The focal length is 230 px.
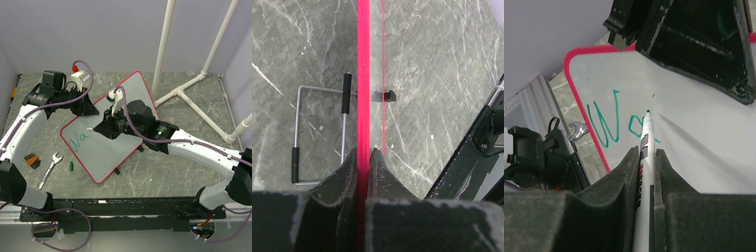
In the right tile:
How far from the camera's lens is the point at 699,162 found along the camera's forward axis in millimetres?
209

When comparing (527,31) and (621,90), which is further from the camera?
(527,31)

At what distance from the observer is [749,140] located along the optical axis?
0.172 meters

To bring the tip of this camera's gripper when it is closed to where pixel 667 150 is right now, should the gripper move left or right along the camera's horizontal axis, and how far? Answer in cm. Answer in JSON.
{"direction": "right", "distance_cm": 2.4}

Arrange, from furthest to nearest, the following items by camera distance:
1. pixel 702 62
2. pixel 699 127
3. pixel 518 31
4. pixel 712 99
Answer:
pixel 518 31 → pixel 699 127 → pixel 712 99 → pixel 702 62

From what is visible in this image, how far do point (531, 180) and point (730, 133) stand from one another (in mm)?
345

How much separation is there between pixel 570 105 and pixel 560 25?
0.200m

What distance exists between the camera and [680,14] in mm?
126

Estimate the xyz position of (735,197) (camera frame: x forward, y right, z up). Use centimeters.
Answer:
(3.3, 1.6, -1.1)

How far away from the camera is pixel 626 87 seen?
0.196 m

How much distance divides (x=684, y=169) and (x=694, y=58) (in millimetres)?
121

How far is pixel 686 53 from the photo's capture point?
0.140m

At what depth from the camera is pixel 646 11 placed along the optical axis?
127 mm

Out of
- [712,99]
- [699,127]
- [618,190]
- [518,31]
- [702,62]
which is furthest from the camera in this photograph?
[518,31]

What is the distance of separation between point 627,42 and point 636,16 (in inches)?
0.57

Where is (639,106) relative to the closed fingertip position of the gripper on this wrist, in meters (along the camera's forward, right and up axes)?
(0.054, -0.004, 0.036)

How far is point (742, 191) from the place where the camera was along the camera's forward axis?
20.7cm

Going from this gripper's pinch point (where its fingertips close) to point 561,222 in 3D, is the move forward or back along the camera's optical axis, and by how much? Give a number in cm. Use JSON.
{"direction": "back", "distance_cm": 11.2}

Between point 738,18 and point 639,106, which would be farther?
point 639,106

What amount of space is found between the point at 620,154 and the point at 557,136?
1.024 ft

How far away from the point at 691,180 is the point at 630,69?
0.415ft

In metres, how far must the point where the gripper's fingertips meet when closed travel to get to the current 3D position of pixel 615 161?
0.126

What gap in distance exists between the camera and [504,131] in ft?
1.212

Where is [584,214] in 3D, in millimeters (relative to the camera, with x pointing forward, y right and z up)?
(45, -9, -17)

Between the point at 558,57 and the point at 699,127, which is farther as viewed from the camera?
the point at 558,57

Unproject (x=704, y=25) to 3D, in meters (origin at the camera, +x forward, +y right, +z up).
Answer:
(0.126, 0.043, 0.058)

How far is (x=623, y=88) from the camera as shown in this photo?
0.199 m
